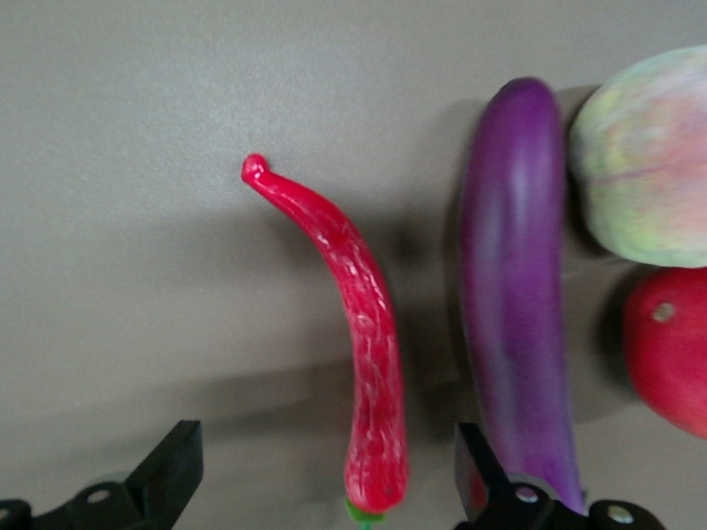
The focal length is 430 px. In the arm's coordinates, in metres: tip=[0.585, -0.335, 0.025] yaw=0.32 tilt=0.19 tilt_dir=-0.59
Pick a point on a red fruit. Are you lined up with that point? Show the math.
Red fruit: pixel (666, 308)
Spot straight below the gripper: (326, 391)
Gap right in the picture ≈ 0.132 m
Gap up in the picture ≈ 0.043 m
Picture right, in the arm's axes = (cos(yaw), sin(yaw)) = (cos(0.32), sin(0.32)) = (0.949, 0.315)
Picture up, in the arm's axes = (-sin(yaw), cos(yaw)) = (-0.315, 0.949)
Move = gap right · picture right + gap up · picture up = 0.132 · (0.949, 0.315) + 0.043 · (-0.315, 0.949) = (0.112, 0.082) m
Goal = tip + move = (0.585, -0.335) + (0.112, 0.082) = (0.697, -0.253) m
Distance to move = √(0.112² + 0.082²) = 0.139 m
Lined up (within 0.02 m)? 0.139 ≥ 0.02, so no
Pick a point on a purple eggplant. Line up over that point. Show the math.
Purple eggplant: pixel (514, 181)
Spot straight below the gripper: (326, 391)
Gap right in the picture ≈ 0.068 m
Gap up in the picture ≈ 0.092 m
Picture right, in the arm's axes = (cos(yaw), sin(yaw)) = (cos(0.32), sin(0.32)) = (0.949, 0.315)
Picture up, in the arm's axes = (-sin(yaw), cos(yaw)) = (-0.315, 0.949)
Move = gap right · picture right + gap up · picture up = 0.068 · (0.949, 0.315) + 0.092 · (-0.315, 0.949) = (0.036, 0.109) m
Goal = tip + move = (0.585, -0.335) + (0.036, 0.109) = (0.621, -0.226) m
Distance to move = √(0.036² + 0.109²) = 0.115 m
Lined up before the move (within 0.02 m)? 0.115 ≥ 0.02, so no
